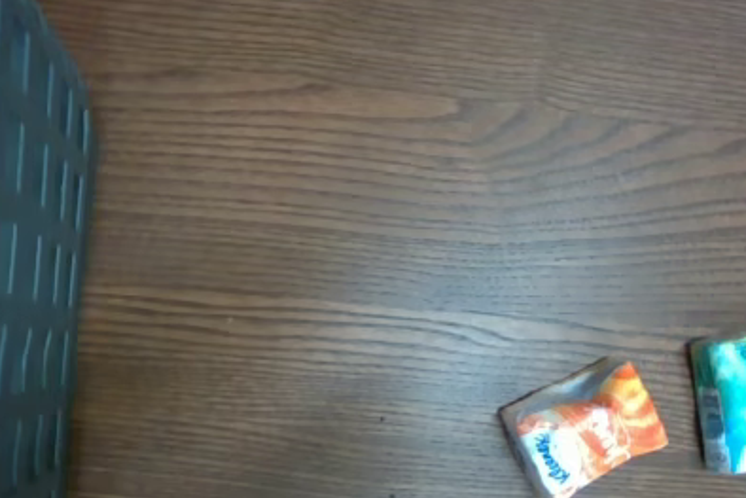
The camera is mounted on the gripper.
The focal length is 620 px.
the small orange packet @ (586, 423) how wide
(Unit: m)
It measures about 0.076 m.
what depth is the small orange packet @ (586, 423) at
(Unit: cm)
Estimated at 31.7 cm.
